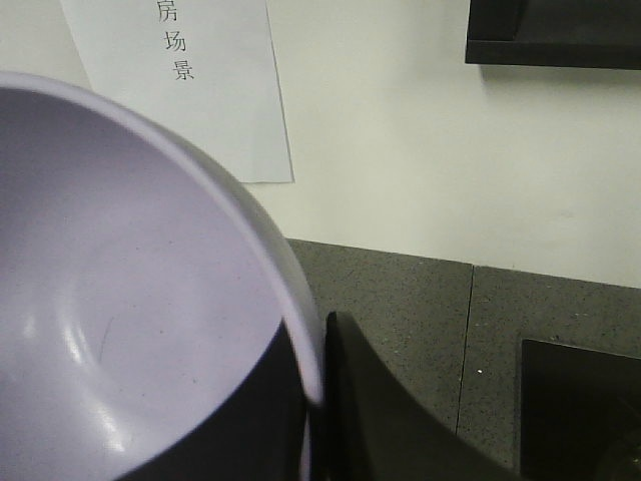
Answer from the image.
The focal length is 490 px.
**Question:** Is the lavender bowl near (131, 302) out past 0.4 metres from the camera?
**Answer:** no

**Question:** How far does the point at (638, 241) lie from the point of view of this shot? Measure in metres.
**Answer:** 0.543 metres

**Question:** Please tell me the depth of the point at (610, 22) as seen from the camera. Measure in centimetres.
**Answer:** 37.4 centimetres

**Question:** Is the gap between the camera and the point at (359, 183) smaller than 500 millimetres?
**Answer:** no

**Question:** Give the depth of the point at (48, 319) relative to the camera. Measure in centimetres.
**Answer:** 15.7 centimetres

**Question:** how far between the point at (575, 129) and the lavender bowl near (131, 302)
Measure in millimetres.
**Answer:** 462 millimetres

